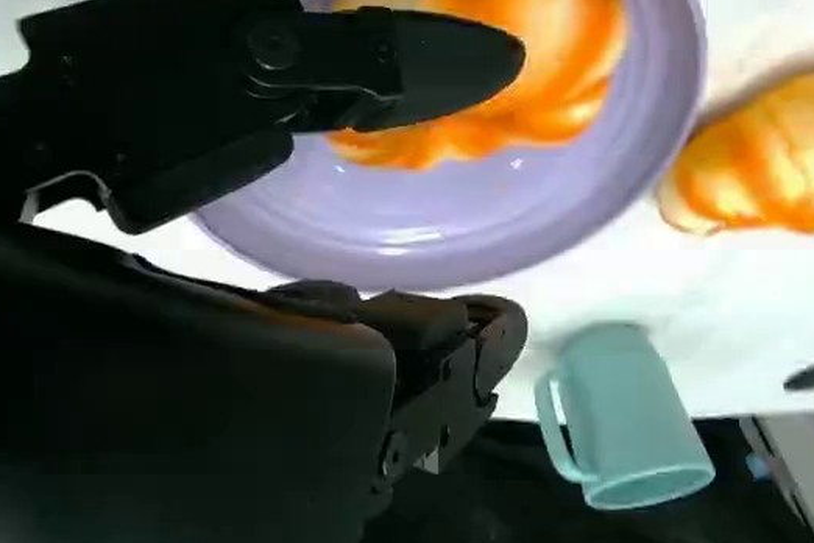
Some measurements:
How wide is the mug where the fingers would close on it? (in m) 0.091 m
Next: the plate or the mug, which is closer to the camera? the plate
